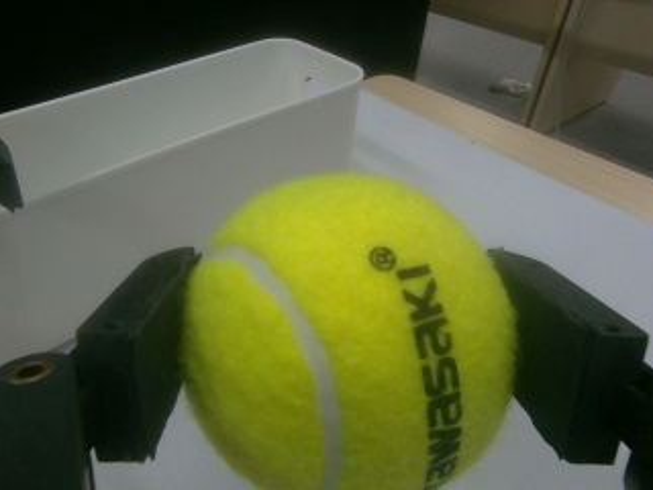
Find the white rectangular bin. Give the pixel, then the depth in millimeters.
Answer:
(101, 205), 198 millimeters

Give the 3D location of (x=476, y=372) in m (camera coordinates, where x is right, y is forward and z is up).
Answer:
(0.021, 0.065, -0.018)

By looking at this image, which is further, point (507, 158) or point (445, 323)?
point (507, 158)

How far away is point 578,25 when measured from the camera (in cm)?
141.7

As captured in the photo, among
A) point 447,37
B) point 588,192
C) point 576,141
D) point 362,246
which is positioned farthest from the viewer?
point 447,37

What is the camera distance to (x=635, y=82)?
2.073 meters

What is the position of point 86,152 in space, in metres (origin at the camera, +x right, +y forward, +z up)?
(-0.148, 0.264, 0.057)

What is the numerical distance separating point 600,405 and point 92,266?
21.5 cm

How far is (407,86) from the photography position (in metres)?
0.541

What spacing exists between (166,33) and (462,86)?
57.03 inches

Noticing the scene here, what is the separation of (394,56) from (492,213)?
3.687 feet

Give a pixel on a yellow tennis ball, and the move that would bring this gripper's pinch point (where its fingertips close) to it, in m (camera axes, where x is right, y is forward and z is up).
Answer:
[347, 337], offset (0.001, -0.055, -0.006)

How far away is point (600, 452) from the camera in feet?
0.237

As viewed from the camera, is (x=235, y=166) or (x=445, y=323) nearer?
(x=445, y=323)

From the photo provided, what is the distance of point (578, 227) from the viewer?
0.323 metres

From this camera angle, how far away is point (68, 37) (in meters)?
0.891

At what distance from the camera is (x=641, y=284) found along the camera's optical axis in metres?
0.284

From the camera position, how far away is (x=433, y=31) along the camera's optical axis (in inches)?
102.16

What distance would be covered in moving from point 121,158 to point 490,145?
0.339 m
